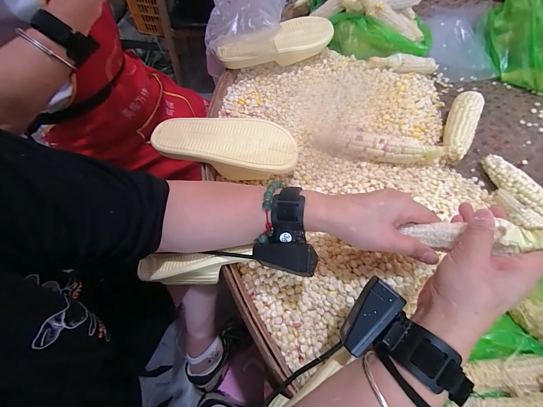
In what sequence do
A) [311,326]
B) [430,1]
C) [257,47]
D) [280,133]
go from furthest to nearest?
1. [430,1]
2. [257,47]
3. [280,133]
4. [311,326]

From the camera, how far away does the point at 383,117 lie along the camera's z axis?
0.514 meters

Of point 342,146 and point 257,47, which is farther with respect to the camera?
point 257,47

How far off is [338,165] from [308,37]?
11.75 inches

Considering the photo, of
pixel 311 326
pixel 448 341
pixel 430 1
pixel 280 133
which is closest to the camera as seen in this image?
pixel 448 341

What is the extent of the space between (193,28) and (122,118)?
2.642 feet

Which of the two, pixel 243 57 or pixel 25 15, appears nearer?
pixel 25 15

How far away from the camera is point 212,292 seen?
1.826 feet

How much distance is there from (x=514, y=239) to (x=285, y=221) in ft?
0.688

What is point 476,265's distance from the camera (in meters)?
0.219

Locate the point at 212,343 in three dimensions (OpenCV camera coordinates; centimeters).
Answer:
(-14.3, 34.3, 63.3)

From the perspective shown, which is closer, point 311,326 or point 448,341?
point 448,341

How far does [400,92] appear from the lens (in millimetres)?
549

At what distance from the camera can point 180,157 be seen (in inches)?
16.89

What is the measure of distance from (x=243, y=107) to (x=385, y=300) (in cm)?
44.8

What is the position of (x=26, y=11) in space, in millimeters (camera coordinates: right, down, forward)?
(-325, -255, 344)

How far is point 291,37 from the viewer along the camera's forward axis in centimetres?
54.6

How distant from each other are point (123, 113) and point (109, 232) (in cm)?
39.1

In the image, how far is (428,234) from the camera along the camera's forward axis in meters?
0.275

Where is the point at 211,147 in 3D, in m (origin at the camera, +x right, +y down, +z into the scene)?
(-0.098, -0.091, 0.422)

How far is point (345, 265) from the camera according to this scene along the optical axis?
1.141 ft

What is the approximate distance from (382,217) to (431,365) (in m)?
0.127

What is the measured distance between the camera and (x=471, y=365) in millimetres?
286
